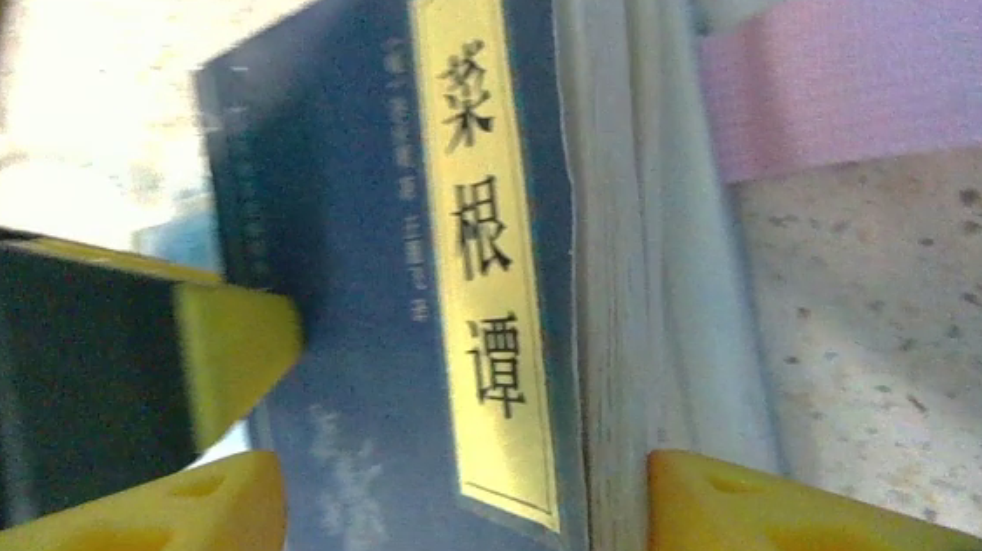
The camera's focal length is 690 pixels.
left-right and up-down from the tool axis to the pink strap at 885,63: right by 0.06 m and up by 0.05 m
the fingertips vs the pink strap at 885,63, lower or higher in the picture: lower
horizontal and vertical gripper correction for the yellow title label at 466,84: right by 0.00 m and up by 0.04 m
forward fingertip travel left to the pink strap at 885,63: 0.03 m
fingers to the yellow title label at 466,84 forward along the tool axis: 0.05 m
